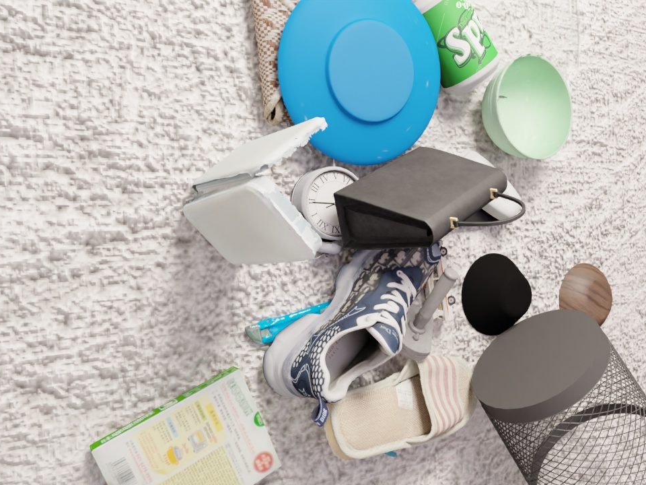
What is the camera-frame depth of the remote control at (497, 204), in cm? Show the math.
Edges: (475, 151), (503, 220)
Actual size across the line of sight ≈ 10.8 cm
Size in pixels = √((503 − 475)² + (220 − 151)²) = 74 px
Focal length ≈ 620 px
Distance from the camera = focal length × actual size / size in pixels = 620 × 10.8 / 74 = 90.5 cm
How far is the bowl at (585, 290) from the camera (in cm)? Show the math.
Edges: (562, 281), (612, 301)
Actual size across the line of sight ≈ 9.0 cm
Size in pixels = √((612 − 562)² + (301 − 281)²) = 54 px
Distance from the camera = focal length × actual size / size in pixels = 620 × 9.0 / 54 = 103.3 cm
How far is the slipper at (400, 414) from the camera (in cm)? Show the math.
Edges: (324, 430), (470, 385)
Actual size across the line of sight ≈ 19.5 cm
Size in pixels = √((470 − 324)² + (430 − 385)²) = 153 px
Distance from the camera = focal length × actual size / size in pixels = 620 × 19.5 / 153 = 79.0 cm
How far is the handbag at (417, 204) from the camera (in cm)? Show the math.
Edges: (338, 223), (504, 174)
Actual size across the line of sight ≈ 20.5 cm
Size in pixels = √((504 − 338)² + (223 − 174)²) = 173 px
Distance from the camera = focal length × actual size / size in pixels = 620 × 20.5 / 173 = 73.5 cm
